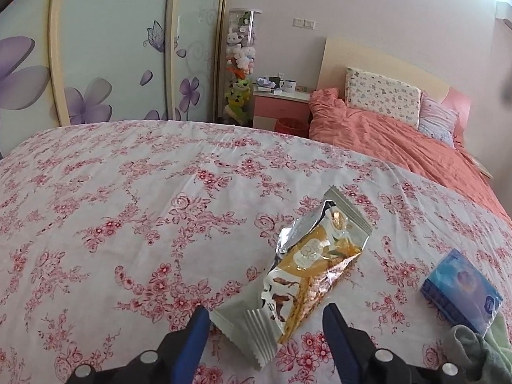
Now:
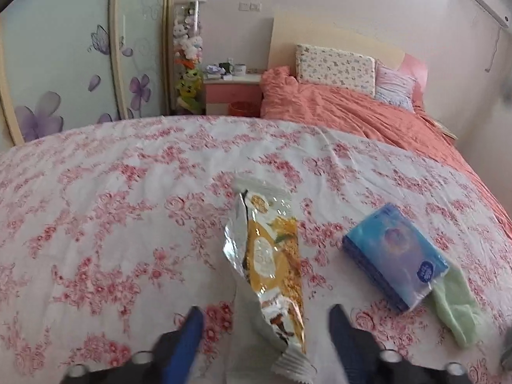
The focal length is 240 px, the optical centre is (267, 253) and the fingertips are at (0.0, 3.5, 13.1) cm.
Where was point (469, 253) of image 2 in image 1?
[508, 300]
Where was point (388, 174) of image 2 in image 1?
[447, 218]
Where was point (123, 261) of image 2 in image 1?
[211, 276]
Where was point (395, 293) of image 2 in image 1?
[468, 325]
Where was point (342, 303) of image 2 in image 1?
[416, 340]
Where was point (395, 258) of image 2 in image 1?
[467, 295]
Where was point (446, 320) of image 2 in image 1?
[497, 360]
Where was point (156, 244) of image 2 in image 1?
[248, 263]
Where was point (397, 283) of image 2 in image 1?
[471, 316]
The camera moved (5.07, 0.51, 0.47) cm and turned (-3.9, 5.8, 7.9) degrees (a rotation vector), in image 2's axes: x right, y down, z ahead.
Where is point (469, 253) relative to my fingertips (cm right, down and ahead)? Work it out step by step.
Match in image 1: (508, 300)
Lens distortion: too large to triangulate
Depth by eye ≈ 20.0 cm
Right of the camera ≈ 23.1 cm
Down from the camera ≈ 0.0 cm
From the fingertips = (right, down, depth) − fingertips = (23.1, 0.0, 20.0) − (0.0, 3.5, 13.1) = (23.1, -3.5, 6.9) cm
If I closed now, would that point be between the fingertips? no
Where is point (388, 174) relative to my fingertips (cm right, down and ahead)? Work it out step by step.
Match in image 1: (447, 218)
Lens distortion: too large to triangulate
Depth by eye ≈ 26.0 cm
Right of the camera ≈ 15.2 cm
Down from the camera ≈ -9.8 cm
From the fingertips = (right, down, depth) − fingertips = (15.2, -9.8, 26.0) − (0.0, 3.5, 13.1) = (15.2, -13.3, 12.9) cm
If I closed now, would that point be between the fingertips? no
